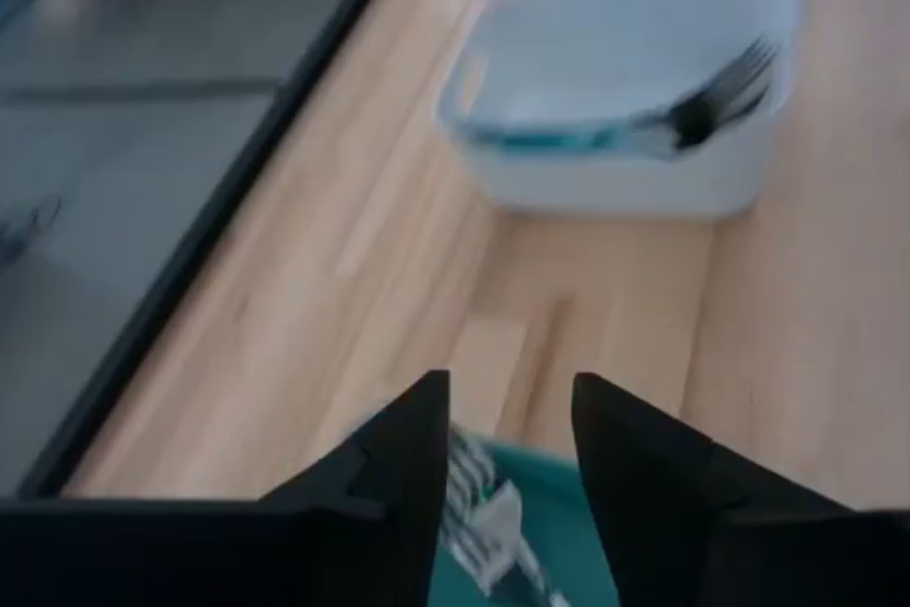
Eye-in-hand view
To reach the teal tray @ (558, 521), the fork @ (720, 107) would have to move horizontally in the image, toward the left.
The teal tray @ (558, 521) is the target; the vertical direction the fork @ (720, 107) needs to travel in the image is down.
